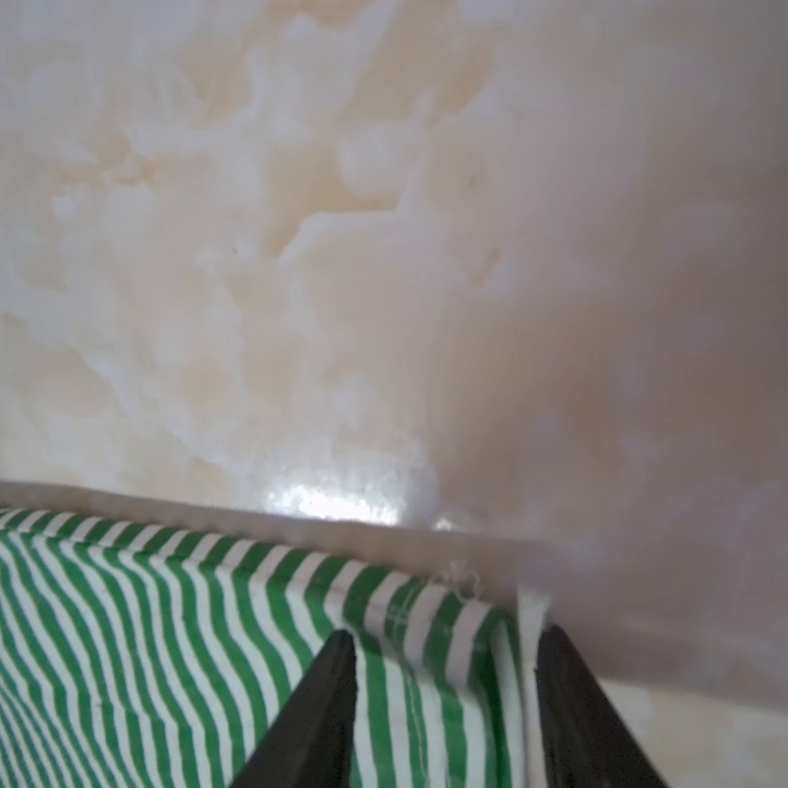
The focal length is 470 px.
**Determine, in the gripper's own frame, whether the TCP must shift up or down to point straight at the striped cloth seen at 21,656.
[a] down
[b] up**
a

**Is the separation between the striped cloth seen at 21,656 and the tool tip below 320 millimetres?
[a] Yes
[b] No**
a

